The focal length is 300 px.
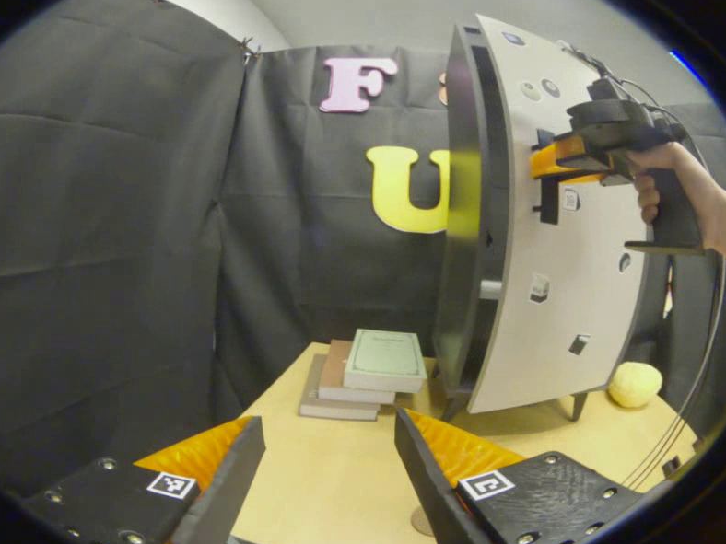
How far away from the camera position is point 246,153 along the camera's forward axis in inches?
35.54

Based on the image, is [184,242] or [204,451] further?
[184,242]

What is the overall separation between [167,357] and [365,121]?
1105mm

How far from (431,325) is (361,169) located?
0.62m

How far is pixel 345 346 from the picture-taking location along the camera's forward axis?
793mm

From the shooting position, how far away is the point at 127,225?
1.905 ft

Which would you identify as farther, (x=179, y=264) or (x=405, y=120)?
(x=405, y=120)

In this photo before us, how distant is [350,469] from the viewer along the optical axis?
41.4 centimetres

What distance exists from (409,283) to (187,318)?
2.329ft

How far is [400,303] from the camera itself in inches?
36.87

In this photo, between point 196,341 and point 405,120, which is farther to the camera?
point 405,120

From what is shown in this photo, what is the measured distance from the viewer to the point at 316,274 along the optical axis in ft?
3.09

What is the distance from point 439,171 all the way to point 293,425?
0.93m

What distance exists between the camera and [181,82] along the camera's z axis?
0.64m

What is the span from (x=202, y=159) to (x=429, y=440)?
1010 millimetres

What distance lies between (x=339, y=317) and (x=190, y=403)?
61.6 centimetres

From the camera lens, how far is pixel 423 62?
35.51 inches

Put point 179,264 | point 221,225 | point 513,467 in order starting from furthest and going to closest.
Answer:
1. point 221,225
2. point 179,264
3. point 513,467

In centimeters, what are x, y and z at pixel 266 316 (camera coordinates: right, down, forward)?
(-32.1, 17.0, 94.0)

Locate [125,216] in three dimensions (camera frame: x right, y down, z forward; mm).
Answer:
(-614, -168, 572)

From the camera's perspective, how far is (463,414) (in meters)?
0.61

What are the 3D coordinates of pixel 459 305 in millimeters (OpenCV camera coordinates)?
(190, 73, 553)

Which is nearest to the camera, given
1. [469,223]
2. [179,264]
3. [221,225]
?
[469,223]
